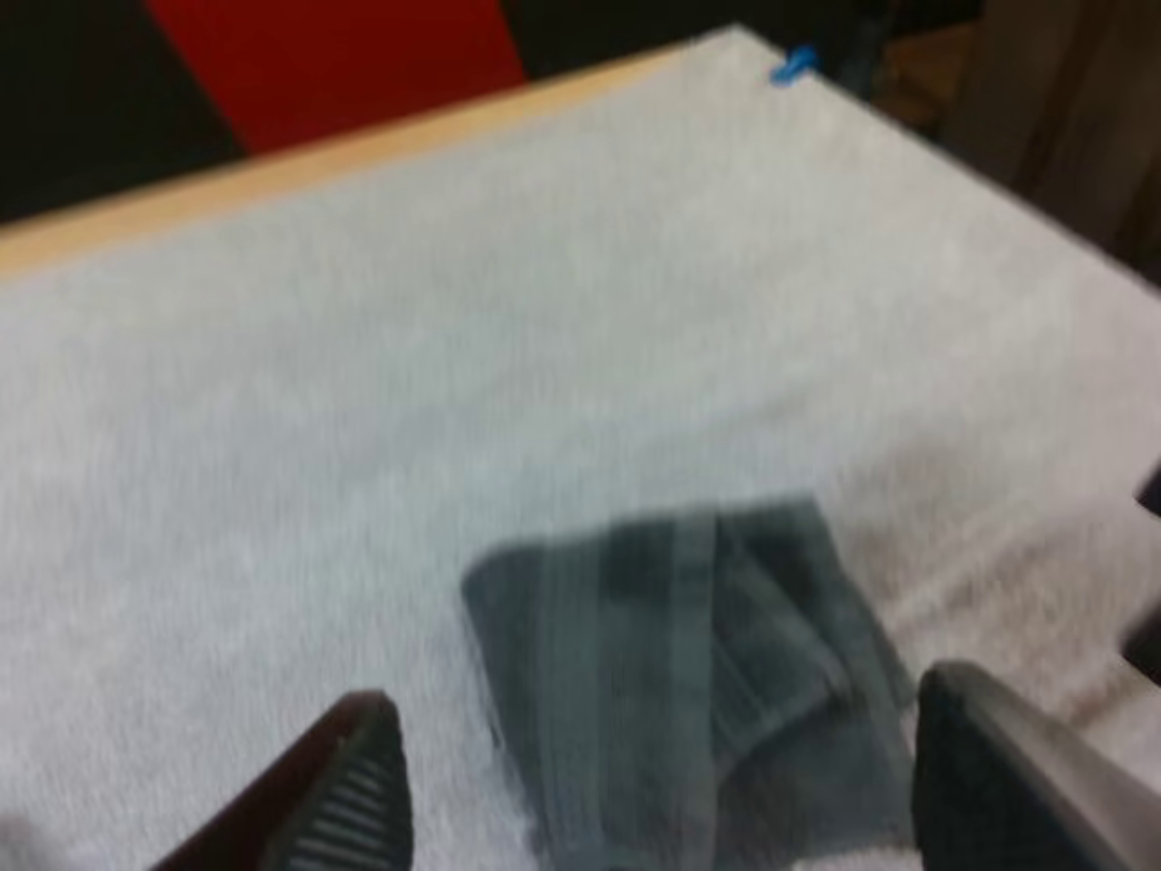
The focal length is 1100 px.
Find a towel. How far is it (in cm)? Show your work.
Position in the image: (722, 726)
Edges: (498, 735), (897, 657)
Apparent size = sqrt((897 - 498)**2 + (735 - 657)**2) = 407 px
Physical size ~ 15.5 cm
Depth = focal length * physical size / apparent size = 1100 * 15.5 / 407 = 41.9 cm
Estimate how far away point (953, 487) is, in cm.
47.8
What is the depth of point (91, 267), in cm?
50.1
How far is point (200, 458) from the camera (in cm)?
45.1
